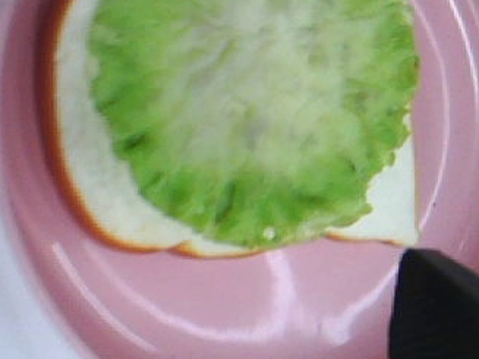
Would lining up on the plate at 264,345 mean heading right? (Y/N) -> Y.
Ignoring left-right and up-down, how far ahead of the fingers along the gripper's axis is the plate at 264,345? -> Around 11.2cm.
Teleop check: in the wrist view, should I jog up or down to line up with the plate at 264,345, and how far? -> 9.8cm down.
